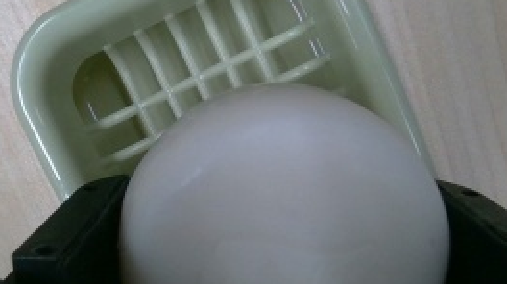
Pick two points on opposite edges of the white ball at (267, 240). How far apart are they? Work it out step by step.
True size: about 5.9 cm
Edge pixels: (121, 240), (448, 240)
Size in the image = 448 - 121 = 327 px
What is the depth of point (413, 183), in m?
0.071
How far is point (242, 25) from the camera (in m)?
0.104
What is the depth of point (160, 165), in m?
0.072
